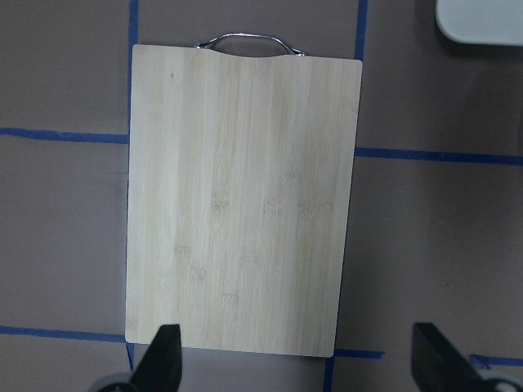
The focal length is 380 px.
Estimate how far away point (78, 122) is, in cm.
41.8
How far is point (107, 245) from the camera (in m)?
0.437
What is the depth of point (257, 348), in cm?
44.0
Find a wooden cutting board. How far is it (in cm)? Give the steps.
Location: (242, 140)
Edges: (226, 348), (247, 58)
Size in the image = √((247 - 226)² + (348 - 58)²) = 291 px
Actual size ≈ 32.6 cm
Distance from the camera = focal length · actual size / size in the image = 380 · 32.6 / 291 = 42.6 cm
